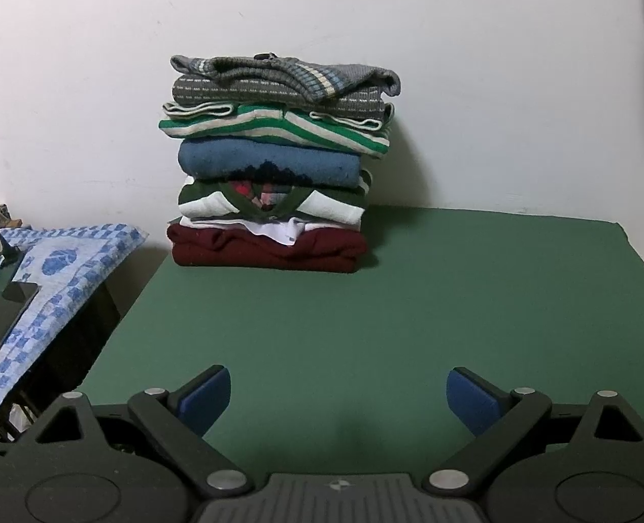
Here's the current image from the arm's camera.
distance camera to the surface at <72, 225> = 706 millimetres
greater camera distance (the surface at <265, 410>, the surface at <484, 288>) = The surface at <484, 288>
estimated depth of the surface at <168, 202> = 664 millimetres
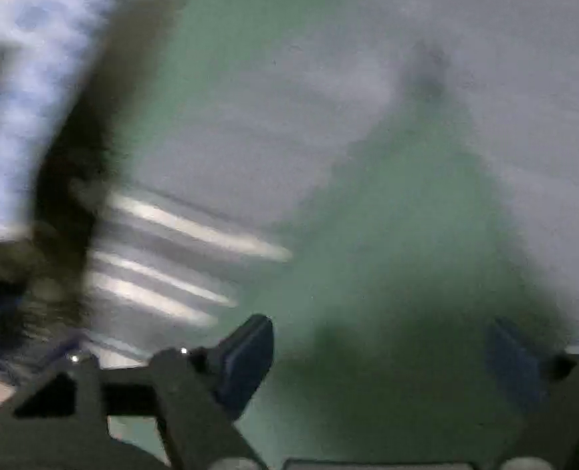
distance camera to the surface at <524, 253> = 232 millimetres
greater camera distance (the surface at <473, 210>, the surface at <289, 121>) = The surface at <289, 121>
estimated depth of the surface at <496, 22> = 353 millimetres
